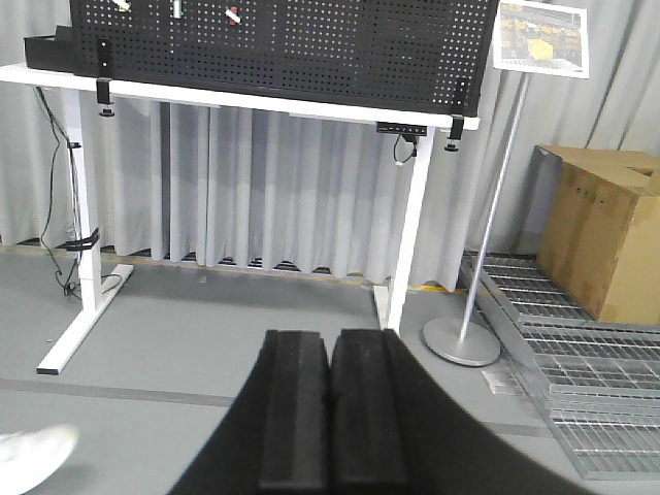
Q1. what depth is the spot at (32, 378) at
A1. 57.0 in

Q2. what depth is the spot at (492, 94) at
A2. 75.3 in

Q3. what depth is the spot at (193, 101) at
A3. 49.0 in

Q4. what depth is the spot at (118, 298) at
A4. 74.7 in

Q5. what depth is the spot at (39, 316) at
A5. 68.3 in

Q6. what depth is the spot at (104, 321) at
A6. 69.1 in

